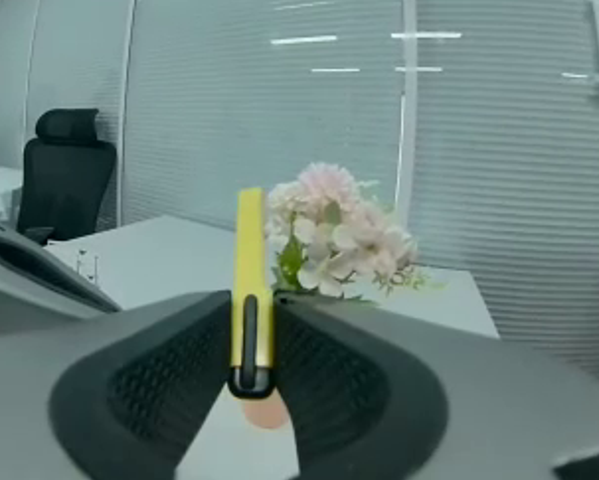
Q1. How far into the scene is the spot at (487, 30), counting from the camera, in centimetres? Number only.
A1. 59.8

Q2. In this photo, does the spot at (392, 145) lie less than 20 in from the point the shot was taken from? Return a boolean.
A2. false

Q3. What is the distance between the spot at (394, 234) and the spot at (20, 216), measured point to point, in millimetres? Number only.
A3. 1631

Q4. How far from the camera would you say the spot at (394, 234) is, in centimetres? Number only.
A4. 23.1

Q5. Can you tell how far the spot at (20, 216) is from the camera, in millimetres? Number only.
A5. 1086

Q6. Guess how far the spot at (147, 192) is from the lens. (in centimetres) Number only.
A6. 111.1

